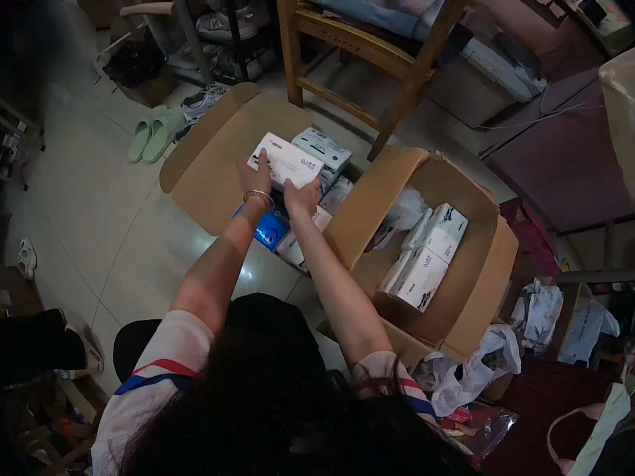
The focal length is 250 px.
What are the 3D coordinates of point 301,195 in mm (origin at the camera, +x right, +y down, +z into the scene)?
(-28, -73, 418)

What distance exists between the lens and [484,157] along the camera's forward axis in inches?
28.72

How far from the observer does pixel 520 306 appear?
0.596 metres

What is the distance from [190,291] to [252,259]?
0.440 meters

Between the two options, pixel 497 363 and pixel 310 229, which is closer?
pixel 310 229

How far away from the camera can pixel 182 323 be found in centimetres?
21.9

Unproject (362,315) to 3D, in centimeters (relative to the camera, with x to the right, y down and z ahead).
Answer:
(5.8, 10.0, 30.2)

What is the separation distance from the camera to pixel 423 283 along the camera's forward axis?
1.777ft

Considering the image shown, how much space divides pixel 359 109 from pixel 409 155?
20.5 cm

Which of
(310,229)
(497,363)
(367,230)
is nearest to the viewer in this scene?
(310,229)

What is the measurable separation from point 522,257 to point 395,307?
1.549 ft

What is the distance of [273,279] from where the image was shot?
66.7 centimetres

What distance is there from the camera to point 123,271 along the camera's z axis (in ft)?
2.045

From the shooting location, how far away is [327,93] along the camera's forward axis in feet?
1.898

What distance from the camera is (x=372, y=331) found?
294mm

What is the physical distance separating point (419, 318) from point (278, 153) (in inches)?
19.44

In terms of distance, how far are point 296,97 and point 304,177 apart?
0.372m

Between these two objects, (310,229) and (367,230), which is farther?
(367,230)

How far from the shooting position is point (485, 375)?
488 mm

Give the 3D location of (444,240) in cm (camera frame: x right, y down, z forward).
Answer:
(32.3, 0.7, 56.4)

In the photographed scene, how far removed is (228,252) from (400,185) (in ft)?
1.104

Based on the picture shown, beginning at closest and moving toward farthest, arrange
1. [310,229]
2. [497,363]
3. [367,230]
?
[310,229]
[367,230]
[497,363]
